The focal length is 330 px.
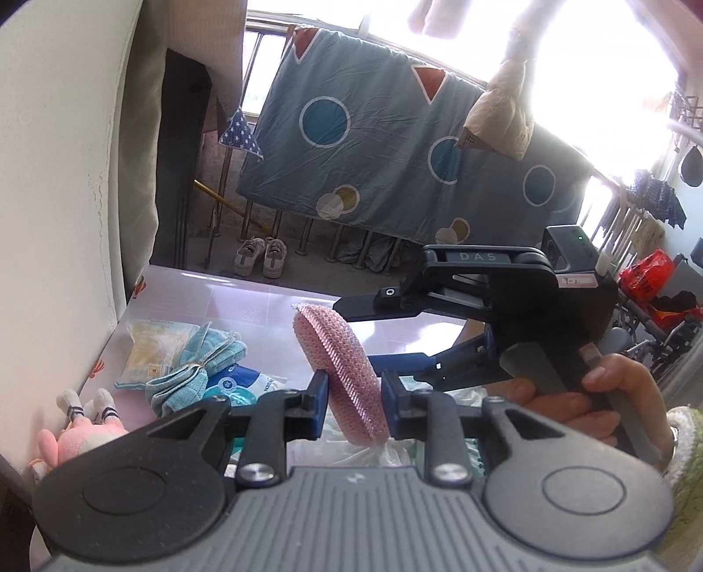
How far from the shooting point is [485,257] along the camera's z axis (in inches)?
6.79

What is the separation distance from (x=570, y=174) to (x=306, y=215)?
1.38m

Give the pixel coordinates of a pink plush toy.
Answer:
(81,436)

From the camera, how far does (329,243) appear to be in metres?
1.63

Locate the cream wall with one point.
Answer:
(57, 220)

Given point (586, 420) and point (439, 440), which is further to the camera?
point (586, 420)

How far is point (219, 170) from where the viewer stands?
4.489ft

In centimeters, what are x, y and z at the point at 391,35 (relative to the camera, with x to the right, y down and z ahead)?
(17.1, -124.7, 116.8)

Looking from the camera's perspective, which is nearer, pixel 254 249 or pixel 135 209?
pixel 135 209

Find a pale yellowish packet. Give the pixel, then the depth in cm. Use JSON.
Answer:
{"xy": [152, 350], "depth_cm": 35.1}

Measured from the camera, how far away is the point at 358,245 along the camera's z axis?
1.62 meters

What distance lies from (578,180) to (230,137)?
66.07 inches

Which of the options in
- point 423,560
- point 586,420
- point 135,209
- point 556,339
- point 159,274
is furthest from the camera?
point 159,274

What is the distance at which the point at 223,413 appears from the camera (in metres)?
0.09

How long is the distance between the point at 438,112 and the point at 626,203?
1388 millimetres

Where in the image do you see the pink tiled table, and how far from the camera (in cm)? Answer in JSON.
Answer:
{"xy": [211, 304], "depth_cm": 48.8}

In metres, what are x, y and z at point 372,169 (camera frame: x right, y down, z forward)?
(0.073, -0.565, 1.340)

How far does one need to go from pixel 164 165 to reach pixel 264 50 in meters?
0.96

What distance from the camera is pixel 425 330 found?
606 mm

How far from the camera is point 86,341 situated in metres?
0.30

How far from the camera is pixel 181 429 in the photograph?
0.256 ft
